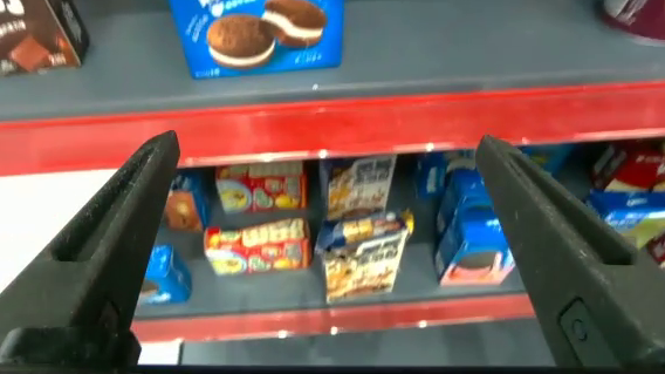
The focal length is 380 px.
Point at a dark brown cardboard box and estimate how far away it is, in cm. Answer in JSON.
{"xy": [1, 22], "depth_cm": 26.4}
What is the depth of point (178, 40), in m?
0.314
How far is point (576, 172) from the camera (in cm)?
68.0
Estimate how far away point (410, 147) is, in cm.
27.7
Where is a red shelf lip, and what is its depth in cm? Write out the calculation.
Pixel: (405, 123)
Edges: (295, 103), (299, 158)
Size in pixels = √((299 − 295)² + (158 − 103)²) = 55 px
Physical size ≈ 4.0 cm
Distance from the camera = focal length × physical size ÷ size in pixels = 380 × 4.0 ÷ 55 = 27.6 cm
